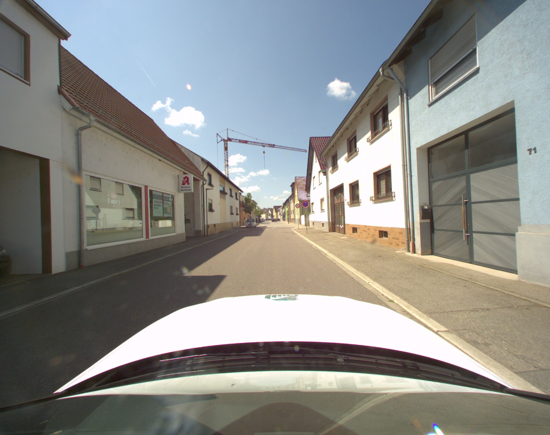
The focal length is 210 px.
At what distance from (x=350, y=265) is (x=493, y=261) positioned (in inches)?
129

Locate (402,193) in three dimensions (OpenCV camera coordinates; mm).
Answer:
(4621, -850, 7694)

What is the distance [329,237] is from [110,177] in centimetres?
1252

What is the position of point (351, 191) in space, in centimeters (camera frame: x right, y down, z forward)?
(466, -157, 1325)

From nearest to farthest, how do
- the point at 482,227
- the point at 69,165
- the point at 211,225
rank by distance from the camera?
the point at 482,227 < the point at 69,165 < the point at 211,225

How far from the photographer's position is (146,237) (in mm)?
10622

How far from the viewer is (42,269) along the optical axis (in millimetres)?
6133

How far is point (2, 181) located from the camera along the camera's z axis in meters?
6.15

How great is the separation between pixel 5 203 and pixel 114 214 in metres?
3.31

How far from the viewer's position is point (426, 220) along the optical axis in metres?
6.90

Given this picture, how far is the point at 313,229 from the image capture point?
23.8 m

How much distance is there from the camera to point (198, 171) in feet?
61.2

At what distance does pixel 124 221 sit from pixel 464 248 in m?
13.3

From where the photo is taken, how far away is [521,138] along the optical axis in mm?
4044

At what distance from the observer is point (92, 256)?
7422 millimetres

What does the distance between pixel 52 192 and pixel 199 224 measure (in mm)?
12506

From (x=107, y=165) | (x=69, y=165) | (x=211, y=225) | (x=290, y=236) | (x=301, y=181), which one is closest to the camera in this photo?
(x=69, y=165)

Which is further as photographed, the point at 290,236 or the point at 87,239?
the point at 290,236

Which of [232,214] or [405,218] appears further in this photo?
[232,214]

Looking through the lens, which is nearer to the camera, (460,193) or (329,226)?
(460,193)

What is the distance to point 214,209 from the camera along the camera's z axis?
22.9 metres

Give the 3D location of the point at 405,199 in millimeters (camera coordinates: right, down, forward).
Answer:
(4591, -602, 7475)

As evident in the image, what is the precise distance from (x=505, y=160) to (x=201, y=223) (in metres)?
18.6
